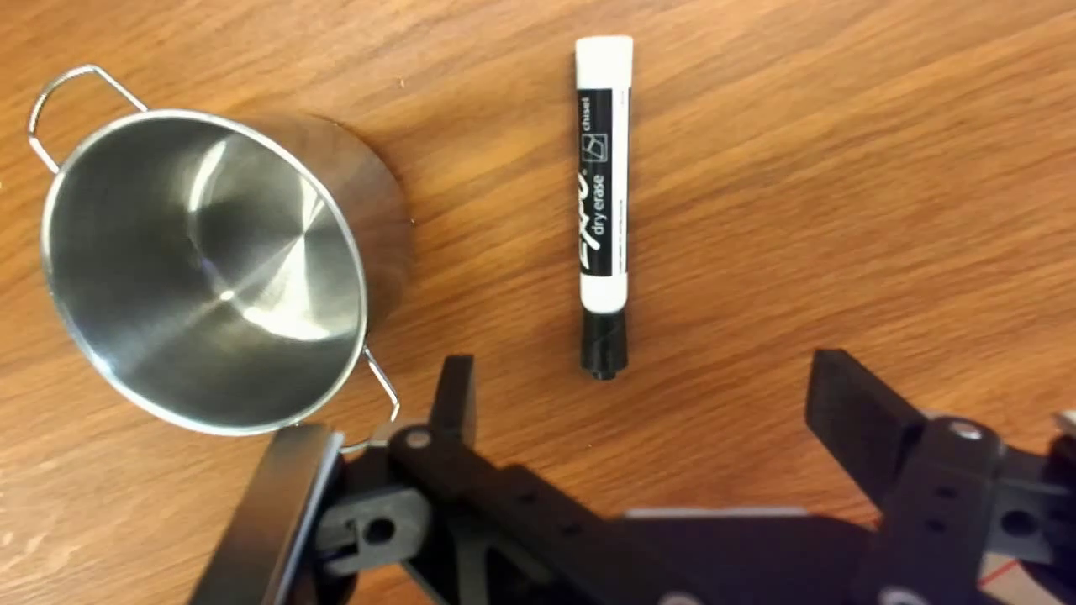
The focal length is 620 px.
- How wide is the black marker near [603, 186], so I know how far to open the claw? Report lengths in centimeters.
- 1.8 cm.
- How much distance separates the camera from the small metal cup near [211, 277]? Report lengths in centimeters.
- 24.7 cm.
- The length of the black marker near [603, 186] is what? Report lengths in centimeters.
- 12.9 cm.
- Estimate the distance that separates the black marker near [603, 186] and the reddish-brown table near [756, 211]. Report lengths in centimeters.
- 6.1 cm.
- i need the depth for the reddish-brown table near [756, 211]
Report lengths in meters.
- 0.233 m.
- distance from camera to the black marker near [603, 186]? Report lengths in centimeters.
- 22.1 cm.
